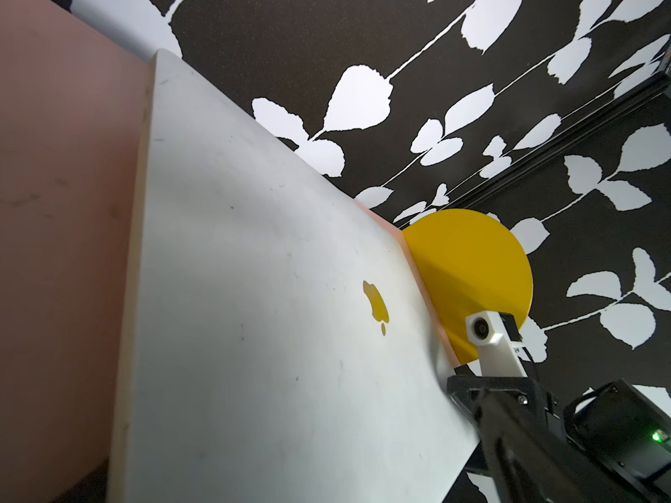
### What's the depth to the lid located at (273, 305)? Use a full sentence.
The camera sees the lid located at (273, 305) at a depth of 12.3 centimeters.

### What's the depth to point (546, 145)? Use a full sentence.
In this image, the depth of point (546, 145) is roughly 64.2 centimeters.

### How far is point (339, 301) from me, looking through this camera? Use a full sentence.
The distance from the camera to point (339, 301) is 17.2 centimeters.

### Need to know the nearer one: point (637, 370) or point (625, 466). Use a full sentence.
Of point (637, 370) and point (625, 466), nearest the camera position is point (625, 466).

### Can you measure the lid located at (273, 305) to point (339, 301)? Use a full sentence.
The lid located at (273, 305) and point (339, 301) sit about 5.7 centimeters from each other.

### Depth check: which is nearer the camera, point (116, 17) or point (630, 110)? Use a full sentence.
Looking at point (116, 17) and point (630, 110), what sits nearer the lens is point (116, 17).

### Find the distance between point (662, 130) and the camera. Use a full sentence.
Measured from the camera, point (662, 130) is 54.5 centimeters away.

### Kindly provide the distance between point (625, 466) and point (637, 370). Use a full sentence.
The 3D distance between point (625, 466) and point (637, 370) comes to 45.4 centimeters.

